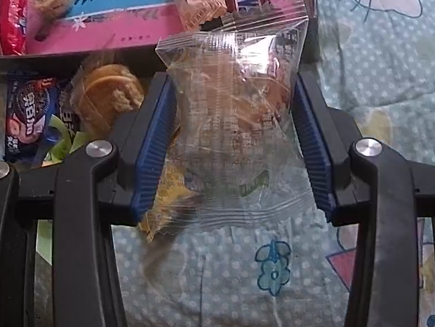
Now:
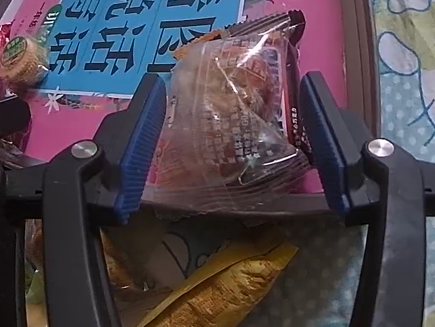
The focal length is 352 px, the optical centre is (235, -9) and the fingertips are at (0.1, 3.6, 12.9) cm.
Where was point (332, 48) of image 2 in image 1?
out of view
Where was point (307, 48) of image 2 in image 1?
out of view
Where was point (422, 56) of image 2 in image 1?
out of view
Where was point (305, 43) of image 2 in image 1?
out of view
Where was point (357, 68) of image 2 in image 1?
out of view
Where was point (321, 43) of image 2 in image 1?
out of view
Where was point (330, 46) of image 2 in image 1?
out of view
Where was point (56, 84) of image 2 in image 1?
[80, 11]
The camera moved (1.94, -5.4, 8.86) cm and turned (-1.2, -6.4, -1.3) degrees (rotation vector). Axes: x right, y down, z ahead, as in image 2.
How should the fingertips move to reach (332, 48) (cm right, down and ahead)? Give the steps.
Same point in image 1: out of view, so can't triangulate
Estimated depth ≈ 16.5 cm
Right of the camera ≈ 4.7 cm
Down from the camera ≈ 2.8 cm
From the fingertips = (right, down, depth) - fingertips = (4.7, 2.8, 16.5) - (0.1, 3.6, 12.9) = (4.6, -0.8, 3.6) cm
Between the fingers? no
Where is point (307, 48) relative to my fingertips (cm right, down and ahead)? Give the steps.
Same point in image 1: out of view, so can't triangulate
Estimated depth ≈ 17.1 cm
Right of the camera = (x - centre x) × depth / focal length = (307 - 235) × 17.1 / 352 = 3.5 cm
Down from the camera = (y - centre y) × depth / focal length = (48 - (-9)) × 17.1 / 352 = 2.8 cm
From the fingertips = (right, down, depth) - fingertips = (3.5, 2.8, 17.1) - (0.1, 3.6, 12.9) = (3.4, -0.8, 4.2) cm
Between the fingers? no
